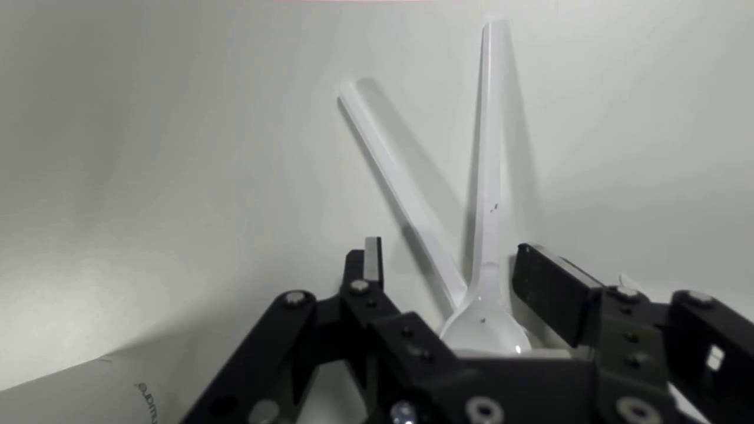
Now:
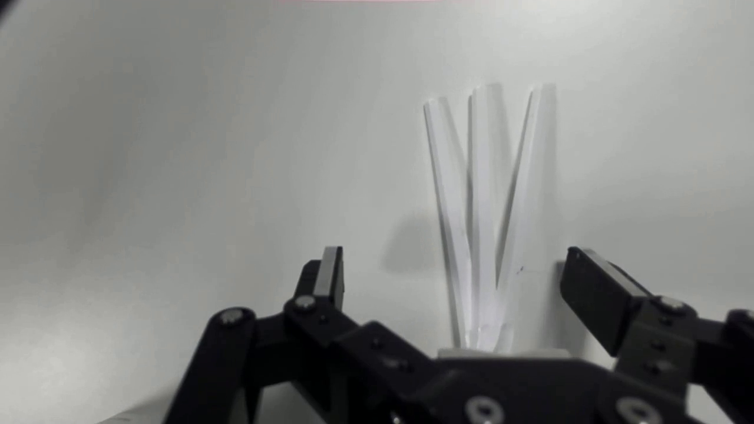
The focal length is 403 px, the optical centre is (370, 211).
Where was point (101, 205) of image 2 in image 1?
[79, 156]
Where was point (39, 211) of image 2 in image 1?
[19, 161]
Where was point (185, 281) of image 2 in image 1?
[163, 233]
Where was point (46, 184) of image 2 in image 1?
[25, 135]
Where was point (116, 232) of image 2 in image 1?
[95, 184]
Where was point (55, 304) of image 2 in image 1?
[40, 253]
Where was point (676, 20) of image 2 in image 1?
out of view
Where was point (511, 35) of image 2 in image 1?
out of view
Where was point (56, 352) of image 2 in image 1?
[43, 298]
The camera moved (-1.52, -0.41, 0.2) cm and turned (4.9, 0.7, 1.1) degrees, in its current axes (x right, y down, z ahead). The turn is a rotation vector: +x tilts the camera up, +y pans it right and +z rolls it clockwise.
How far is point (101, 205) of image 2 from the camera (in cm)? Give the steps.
In image 1: (79, 156)
Lens distortion: small
With the camera's turn undone = (79, 156) rotated by (-4.9, -0.7, -1.1) degrees = (73, 196)
Shift in x = 73 − 101 = -28 px
Pixels from centre = 73 − 370 = -297 px
Depth = (focal length × move right − pixels from centre × move ahead) / shift = (403 × (-1.52) − (-297) × 0.2) / (-28) = (-612.56 − (-59.4)) / (-28) = -553.16 / (-28) = 19.8 cm
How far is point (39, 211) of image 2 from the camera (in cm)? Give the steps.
In image 1: (19, 161)
Lens distortion: small
With the camera's turn undone = (19, 161) rotated by (-4.9, -0.7, -1.1) degrees = (12, 202)
Shift in x = 12 − 39 = -27 px
Pixels from centre = 12 − 370 = -358 px
Depth = (focal length × move right − pixels from centre × move ahead) / shift = (403 × (-1.52) − (-358) × 0.2) / (-27) = (-612.56 − (-71.6)) / (-27) = -540.96 / (-27) = 20.0 cm
